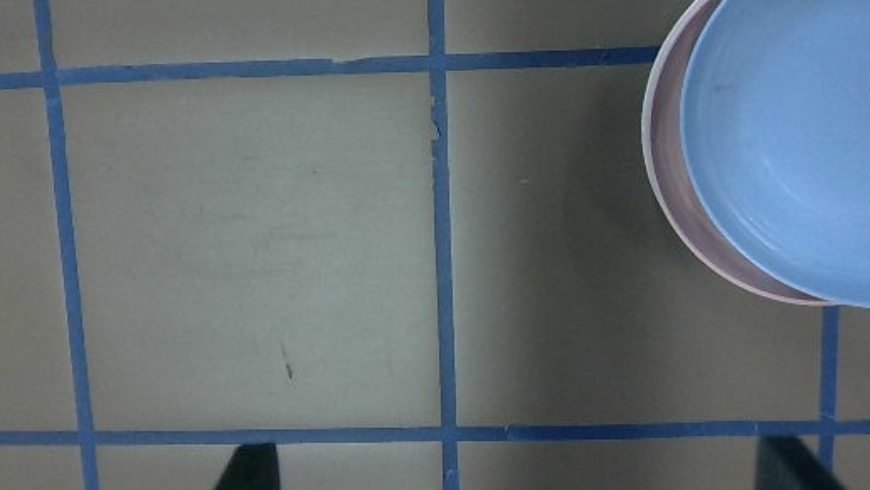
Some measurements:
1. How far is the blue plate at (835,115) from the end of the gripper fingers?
13.6 inches
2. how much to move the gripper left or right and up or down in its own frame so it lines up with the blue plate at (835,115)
7.7 inches to the right, 2.4 inches up
